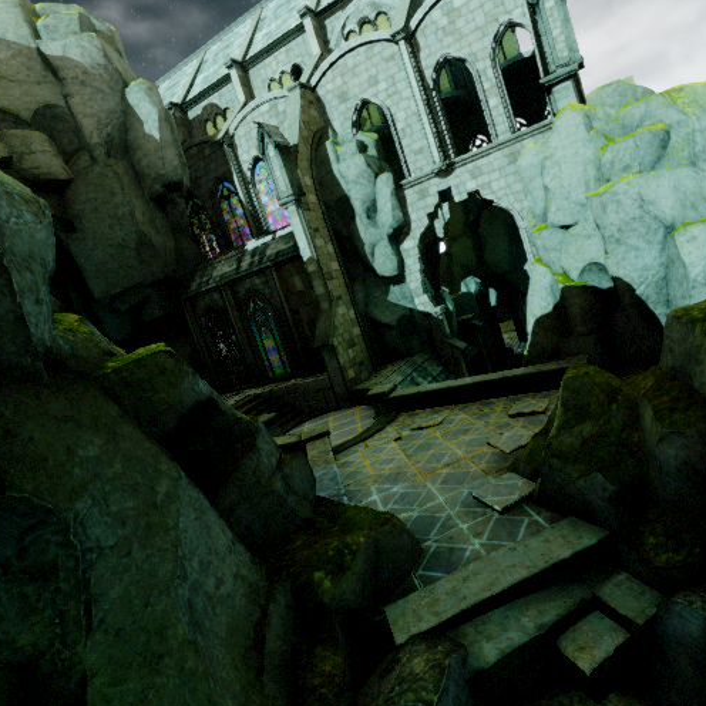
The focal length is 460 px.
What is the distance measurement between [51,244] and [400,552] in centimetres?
755

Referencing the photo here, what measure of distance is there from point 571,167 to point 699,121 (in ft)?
11.4

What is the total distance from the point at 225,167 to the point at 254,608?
85.0 ft

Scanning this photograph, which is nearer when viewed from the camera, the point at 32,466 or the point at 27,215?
the point at 32,466

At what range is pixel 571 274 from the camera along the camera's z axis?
13982 millimetres

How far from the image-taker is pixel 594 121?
12731 mm

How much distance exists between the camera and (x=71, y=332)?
8.17 m

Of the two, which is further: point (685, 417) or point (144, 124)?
point (144, 124)

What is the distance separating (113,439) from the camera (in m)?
6.01

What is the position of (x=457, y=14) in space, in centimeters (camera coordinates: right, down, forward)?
(463, -1493, 1848)

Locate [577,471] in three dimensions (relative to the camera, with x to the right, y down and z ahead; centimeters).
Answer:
(371, 193, 737)

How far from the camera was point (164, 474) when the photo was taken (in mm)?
6306

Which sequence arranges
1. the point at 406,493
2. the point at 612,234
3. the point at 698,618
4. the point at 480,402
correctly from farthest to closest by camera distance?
the point at 480,402 → the point at 612,234 → the point at 406,493 → the point at 698,618

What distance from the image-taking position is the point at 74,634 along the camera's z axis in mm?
4592

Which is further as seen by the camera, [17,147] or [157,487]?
[17,147]

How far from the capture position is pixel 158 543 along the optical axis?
5.60 meters

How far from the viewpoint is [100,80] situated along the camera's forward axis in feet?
75.5

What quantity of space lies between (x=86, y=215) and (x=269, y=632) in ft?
75.3

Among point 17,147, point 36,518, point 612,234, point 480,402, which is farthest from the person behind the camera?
point 17,147

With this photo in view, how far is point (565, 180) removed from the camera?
13417mm

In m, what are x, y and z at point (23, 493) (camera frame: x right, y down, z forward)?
(-3.01, 1.26, 4.64)

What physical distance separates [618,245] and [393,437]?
881cm

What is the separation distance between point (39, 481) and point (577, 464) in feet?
23.7
